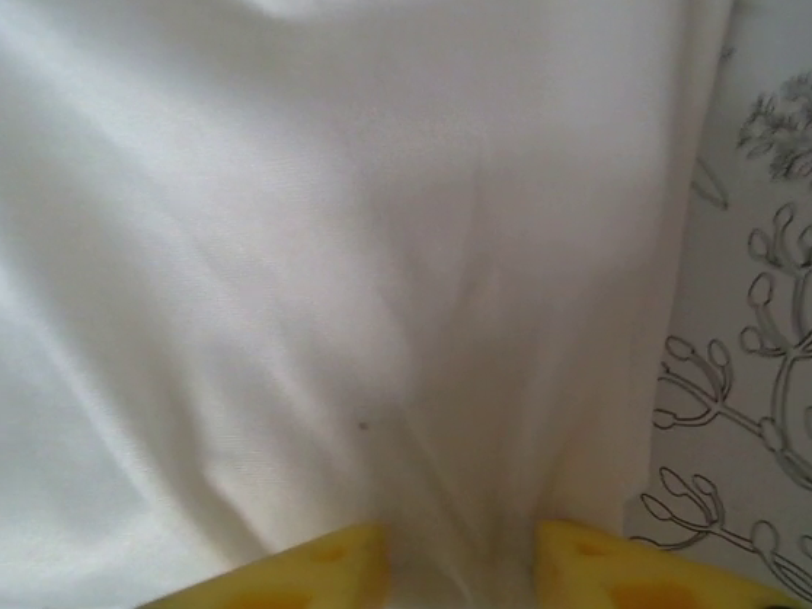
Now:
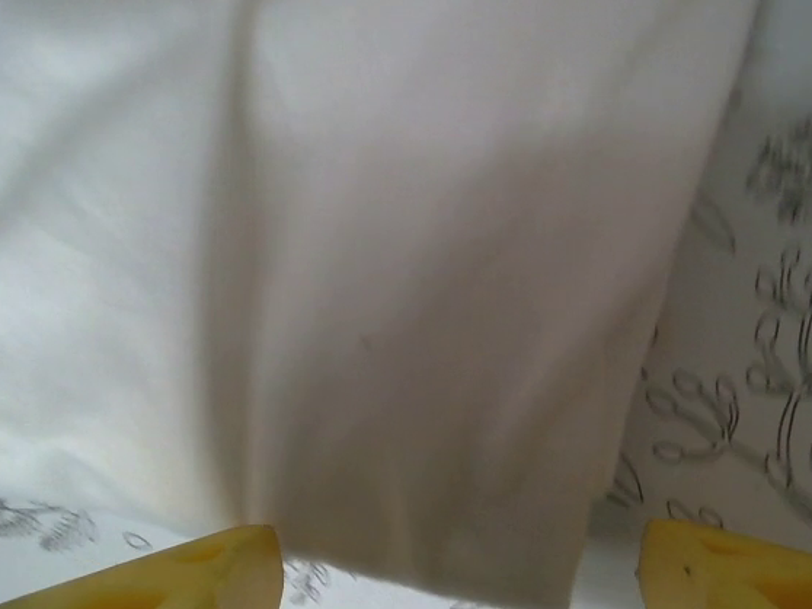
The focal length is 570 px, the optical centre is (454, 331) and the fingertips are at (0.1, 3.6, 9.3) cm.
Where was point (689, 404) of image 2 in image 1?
[681, 368]
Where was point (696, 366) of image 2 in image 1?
[688, 328]
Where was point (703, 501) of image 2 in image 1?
[697, 468]
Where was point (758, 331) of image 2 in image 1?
[751, 292]
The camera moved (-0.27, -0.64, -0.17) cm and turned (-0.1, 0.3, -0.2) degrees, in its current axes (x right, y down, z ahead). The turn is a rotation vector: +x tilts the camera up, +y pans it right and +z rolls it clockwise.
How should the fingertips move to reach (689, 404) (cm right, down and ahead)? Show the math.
Same point in image 1: (681, 368)
Lens distortion: small
With the camera's turn undone = (681, 368) rotated by (0.1, -0.3, 0.2) degrees = (677, 368)
Shift in y = 368 - 404 = -36 px
Pixels from centre = 368 - 331 = 37 px
Depth = (focal length * move down - pixels from centre * move ahead) / shift = (570 * (-0.64) - 37 * (-0.17)) / (-36) = (-364.8 - (-6.29)) / (-36) = -358.51 / (-36) = 10.0 cm
Right of the camera = (x - centre x) * depth / focal length = (689 - 454) * 10.0 / 570 = 4.1 cm
Down from the camera = (y - centre y) * depth / focal length = (404 - 331) * 10.0 / 570 = 1.3 cm
Offset = (right, down, depth) - fingertips = (4.1, 1.3, 10.0) - (0.1, 3.6, 9.3) = (4.0, -2.3, 0.7) cm
Between the fingers? no
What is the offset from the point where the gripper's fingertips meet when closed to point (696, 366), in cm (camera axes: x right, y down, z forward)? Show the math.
Same point in image 1: (688, 328)
Lens distortion: small
With the camera's turn undone = (688, 328) rotated by (0.1, -0.3, 0.2) degrees = (685, 328)
Shift in y = 328 - 366 = -38 px
Pixels from centre = 328 - 331 = -3 px
Depth = (focal length * move down - pixels from centre * move ahead) / shift = (570 * (-0.64) - (-3) * (-0.17)) / (-38) = (-364.8 - 0.51) / (-38) = -365.31 / (-38) = 9.6 cm
Right of the camera = (x - centre x) * depth / focal length = (696 - 454) * 9.6 / 570 = 4.1 cm
Down from the camera = (y - centre y) * depth / focal length = (366 - 331) * 9.6 / 570 = 0.6 cm
Offset = (right, down, depth) - fingertips = (4.1, 0.6, 9.6) - (0.1, 3.6, 9.3) = (4.0, -3.0, 0.3) cm
Between the fingers? no
